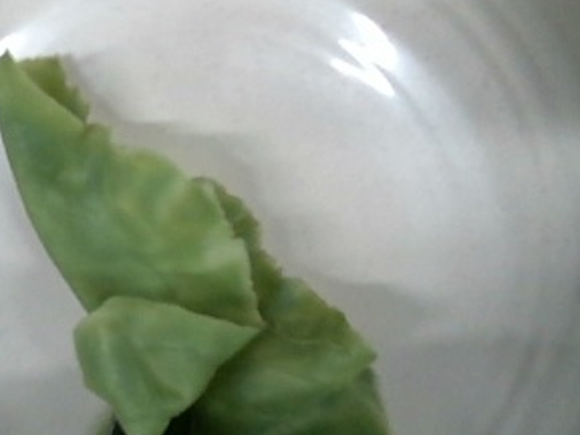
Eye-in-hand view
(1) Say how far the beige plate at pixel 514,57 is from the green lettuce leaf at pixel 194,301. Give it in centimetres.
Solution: Approximately 8.0cm
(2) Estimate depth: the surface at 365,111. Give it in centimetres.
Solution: Approximately 16.8cm
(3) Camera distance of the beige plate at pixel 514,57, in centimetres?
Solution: Approximately 16.1cm
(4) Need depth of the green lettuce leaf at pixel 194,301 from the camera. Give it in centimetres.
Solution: Approximately 14.5cm
